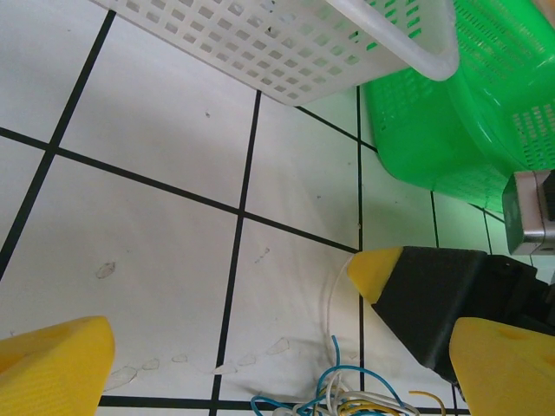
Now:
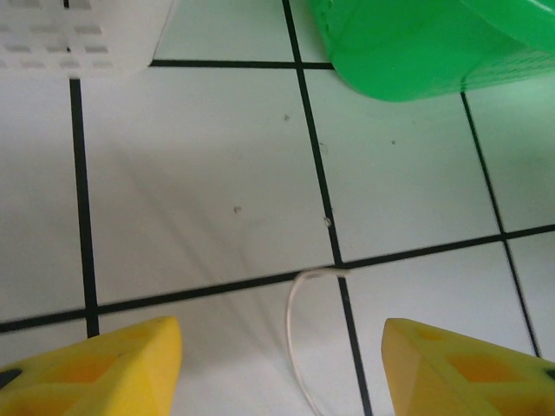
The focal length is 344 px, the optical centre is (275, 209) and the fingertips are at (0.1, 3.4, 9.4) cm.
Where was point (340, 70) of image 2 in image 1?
[380, 154]
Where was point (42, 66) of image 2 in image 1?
[255, 75]
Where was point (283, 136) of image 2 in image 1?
[346, 172]
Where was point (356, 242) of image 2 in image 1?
[369, 242]
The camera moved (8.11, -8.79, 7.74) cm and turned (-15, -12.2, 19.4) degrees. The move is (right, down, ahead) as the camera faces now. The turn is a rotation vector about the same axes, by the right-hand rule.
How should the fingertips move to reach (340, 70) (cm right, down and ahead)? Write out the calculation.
In image 1: (380, 154)
Lens distortion: small
Corrected for the turn = (380, 154) rotated by (15, 12.2, -19.4) degrees = (434, -7)
Parallax in x = 434 - 340 = 94 px
Pixels from centre = 434 - 275 = 159 px
Depth = (focal length · move right - pixels from centre · move ahead) / parallax = (344 · 8.11 - 159 · 7.74) / 94 = (2789.84 - 1230.66) / 94 = 1559.18 / 94 = 16.6 cm
Right of the camera = (x - centre x) · depth / focal length = (340 - 275) · 16.6 / 344 = 3.1 cm
Down from the camera = (y - centre y) · depth / focal length = (70 - 209) · 16.6 / 344 = -6.7 cm
Offset = (right, down, depth) - fingertips = (3.1, -6.7, 16.6) - (0.1, 3.4, 9.4) = (3.0, -10.1, 7.2) cm
Between the fingers? no
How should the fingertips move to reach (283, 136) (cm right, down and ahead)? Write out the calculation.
In image 1: (346, 172)
Lens distortion: small
Corrected for the turn = (346, 172) rotated by (15, 12.2, -19.4) degrees = (399, 32)
Parallax in x = 399 - 283 = 116 px
Pixels from centre = 399 - 275 = 124 px
Depth = (focal length · move right - pixels from centre · move ahead) / parallax = (344 · 8.11 - 124 · 7.74) / 116 = (2789.84 - 959.76) / 116 = 1830.08 / 116 = 15.8 cm
Right of the camera = (x - centre x) · depth / focal length = (283 - 275) · 15.8 / 344 = 0.4 cm
Down from the camera = (y - centre y) · depth / focal length = (136 - 209) · 15.8 / 344 = -3.4 cm
Offset = (right, down, depth) - fingertips = (0.4, -3.4, 15.8) - (0.1, 3.4, 9.4) = (0.3, -6.8, 6.4) cm
Between the fingers? no
